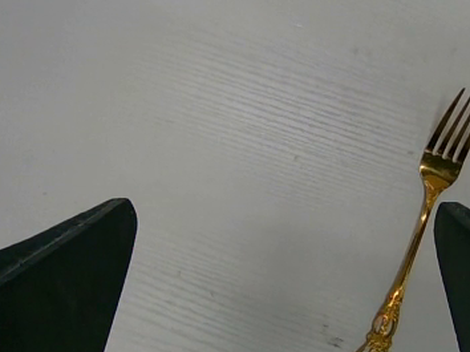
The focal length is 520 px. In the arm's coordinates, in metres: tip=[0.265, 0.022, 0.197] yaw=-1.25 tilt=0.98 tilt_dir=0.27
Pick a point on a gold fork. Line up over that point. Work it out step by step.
Gold fork: at (421, 238)
Spot straight below the gripper: (277, 205)
Error right in the picture ≈ 0.093 m
Error up in the picture ≈ -0.021 m
Picture right, in the arm's axes = (cos(yaw), sin(yaw)) = (cos(-1.25), sin(-1.25)) = (0.315, -0.949)
Picture up, in the arm's axes = (-sin(yaw), cos(yaw)) = (0.949, 0.315)
Move = error right × picture right + error up × picture up = 0.093 × (0.315, -0.949) + (-0.021) × (0.949, 0.315) = (0.009, -0.095) m
New position = tip + move = (0.265, 0.022) + (0.009, -0.095) = (0.274, -0.073) m
Distance to move = √(0.009² + (-0.095)²) = 0.095 m
Lined up before the move (within 0.02 m)? 0.095 ≥ 0.02, so no
